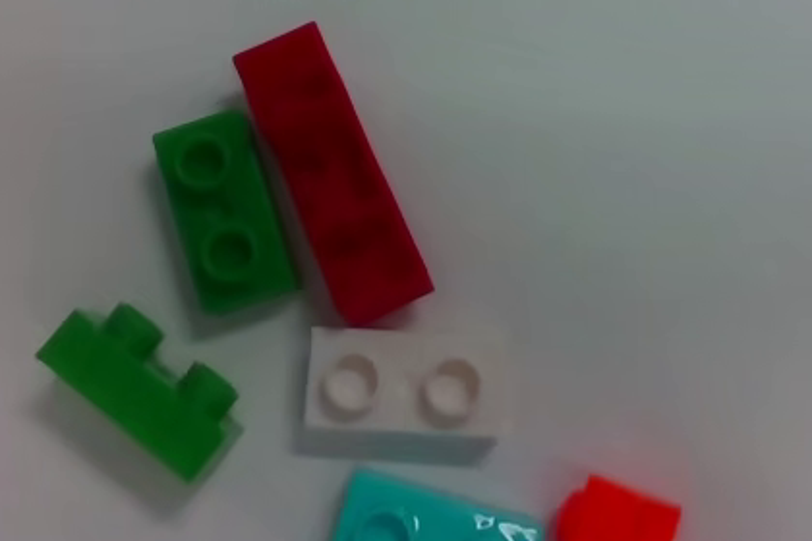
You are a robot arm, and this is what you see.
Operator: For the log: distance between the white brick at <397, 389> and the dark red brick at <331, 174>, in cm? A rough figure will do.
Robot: 4 cm.
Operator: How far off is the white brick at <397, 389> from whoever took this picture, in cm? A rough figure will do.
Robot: 18 cm.
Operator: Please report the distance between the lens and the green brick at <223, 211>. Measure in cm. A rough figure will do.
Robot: 19 cm.
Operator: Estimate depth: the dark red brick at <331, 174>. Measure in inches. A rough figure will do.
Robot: 7 in.
